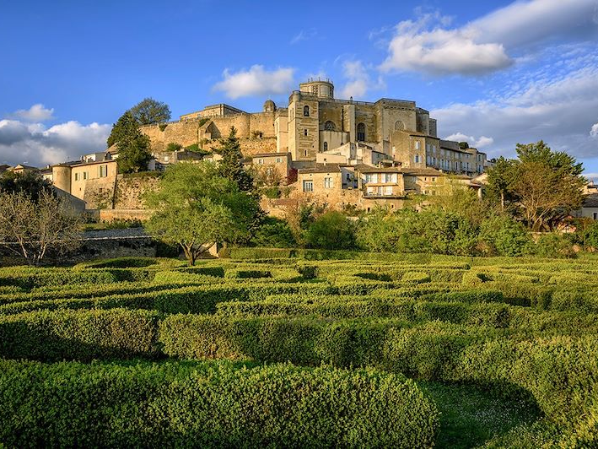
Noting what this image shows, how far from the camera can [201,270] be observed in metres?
22.4

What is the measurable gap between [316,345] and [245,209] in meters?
28.6

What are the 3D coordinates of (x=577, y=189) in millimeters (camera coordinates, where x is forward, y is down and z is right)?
(53101, -3866, 30742)

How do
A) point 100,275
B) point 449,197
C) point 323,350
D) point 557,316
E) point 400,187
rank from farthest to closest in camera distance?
point 400,187, point 449,197, point 100,275, point 557,316, point 323,350

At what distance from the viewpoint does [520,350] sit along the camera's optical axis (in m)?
8.54

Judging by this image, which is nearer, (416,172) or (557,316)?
(557,316)

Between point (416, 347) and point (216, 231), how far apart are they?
22905mm

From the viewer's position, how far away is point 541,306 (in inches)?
631

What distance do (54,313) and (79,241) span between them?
81.7 feet

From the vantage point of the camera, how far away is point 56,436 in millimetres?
6423

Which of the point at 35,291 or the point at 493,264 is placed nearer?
the point at 35,291

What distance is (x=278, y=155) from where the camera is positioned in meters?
76.0

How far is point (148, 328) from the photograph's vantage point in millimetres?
10471

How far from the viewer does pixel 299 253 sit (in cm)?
3739

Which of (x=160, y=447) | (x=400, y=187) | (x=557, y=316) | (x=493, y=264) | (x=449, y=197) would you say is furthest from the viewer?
(x=400, y=187)

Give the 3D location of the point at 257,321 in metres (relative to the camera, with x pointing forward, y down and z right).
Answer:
(10.35, 2.14, -0.91)

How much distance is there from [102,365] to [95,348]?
11.2 ft

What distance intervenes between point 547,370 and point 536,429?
97cm

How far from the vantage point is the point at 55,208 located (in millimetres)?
30902

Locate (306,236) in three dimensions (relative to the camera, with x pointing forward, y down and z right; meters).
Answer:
(44.50, 1.15, 0.70)

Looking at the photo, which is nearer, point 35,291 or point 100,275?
point 35,291

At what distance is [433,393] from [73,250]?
98.0 feet

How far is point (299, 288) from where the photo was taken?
15841 mm
